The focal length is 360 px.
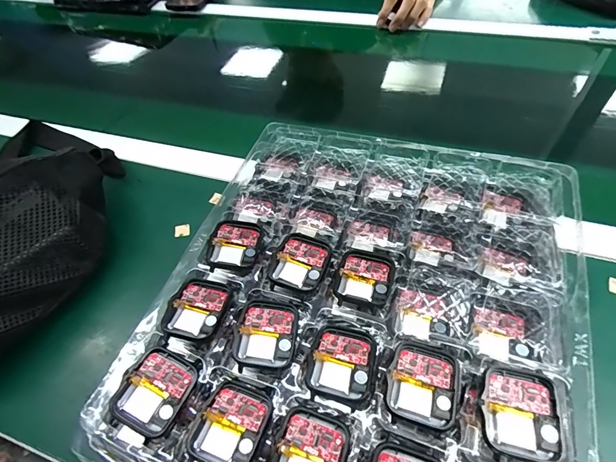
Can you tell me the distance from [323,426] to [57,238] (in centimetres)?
28.1

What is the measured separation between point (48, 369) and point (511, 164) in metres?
0.433

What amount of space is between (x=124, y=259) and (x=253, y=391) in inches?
8.69

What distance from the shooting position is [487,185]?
293 mm

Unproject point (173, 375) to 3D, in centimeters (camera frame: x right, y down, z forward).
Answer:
(-8.0, 8.7, 21.5)

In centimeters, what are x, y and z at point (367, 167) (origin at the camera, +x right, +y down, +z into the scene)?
(5.3, -5.6, 31.9)

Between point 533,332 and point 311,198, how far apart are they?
0.184 meters

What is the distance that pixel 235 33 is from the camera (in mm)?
988

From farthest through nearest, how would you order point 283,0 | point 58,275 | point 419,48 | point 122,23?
point 283,0 > point 122,23 > point 419,48 > point 58,275

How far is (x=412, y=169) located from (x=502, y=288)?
0.411 feet

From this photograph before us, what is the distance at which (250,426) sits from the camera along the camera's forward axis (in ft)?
0.659

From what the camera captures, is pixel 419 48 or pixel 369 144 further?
pixel 419 48

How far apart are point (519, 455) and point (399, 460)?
0.060 meters

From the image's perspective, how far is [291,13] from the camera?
2.751 ft

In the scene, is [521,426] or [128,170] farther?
[128,170]

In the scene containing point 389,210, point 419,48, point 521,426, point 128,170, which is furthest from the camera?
point 419,48

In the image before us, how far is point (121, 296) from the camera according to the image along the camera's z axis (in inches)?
13.91

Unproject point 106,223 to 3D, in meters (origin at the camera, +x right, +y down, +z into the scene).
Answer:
(-0.207, -0.008, 0.369)

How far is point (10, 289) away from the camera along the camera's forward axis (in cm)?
29.3

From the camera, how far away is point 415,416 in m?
0.197

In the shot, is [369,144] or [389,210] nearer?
[389,210]

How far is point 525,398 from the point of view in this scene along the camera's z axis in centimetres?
19.2

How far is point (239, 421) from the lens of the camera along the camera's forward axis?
20.2cm
